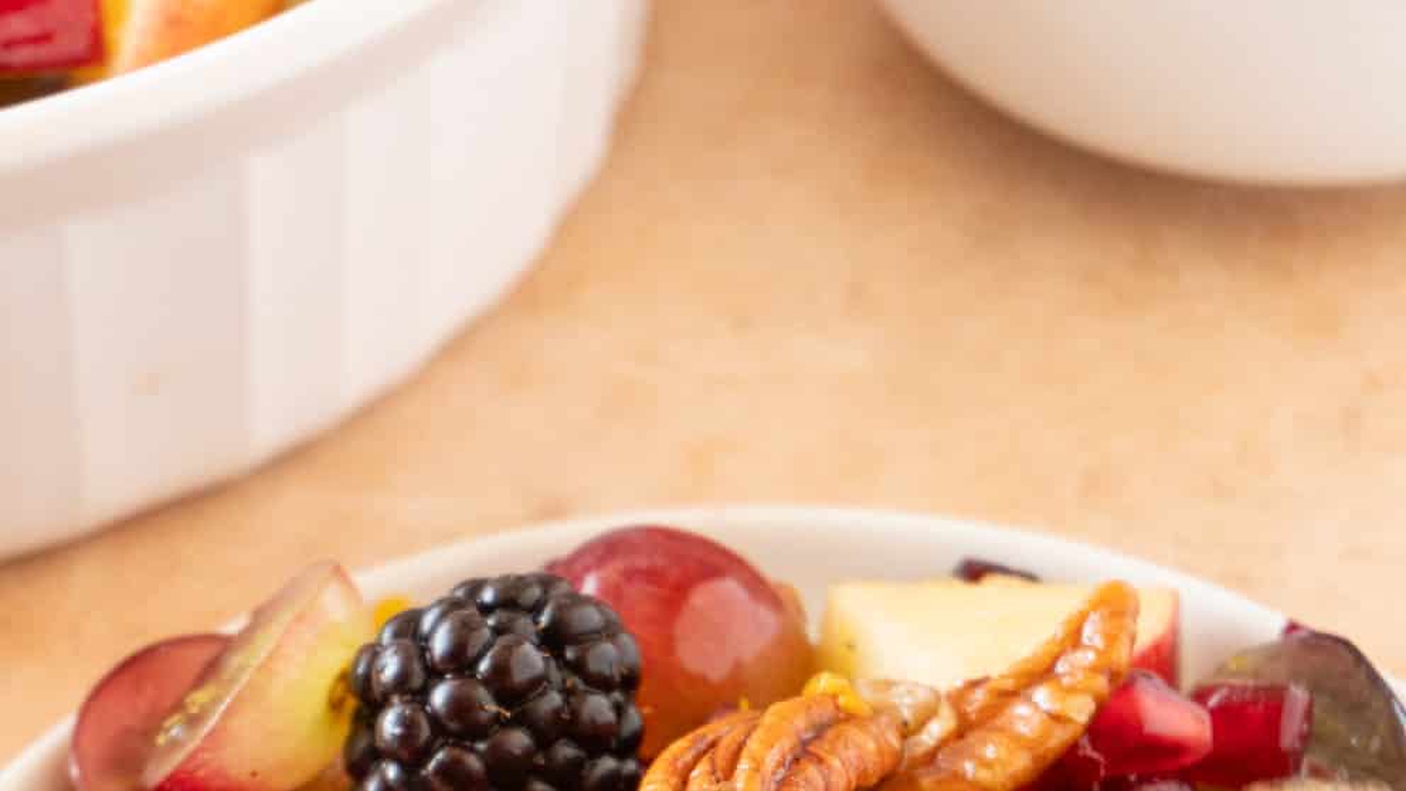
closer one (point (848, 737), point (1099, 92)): Point (848, 737)
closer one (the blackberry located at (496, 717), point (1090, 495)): The blackberry located at (496, 717)
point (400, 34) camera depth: 38 cm
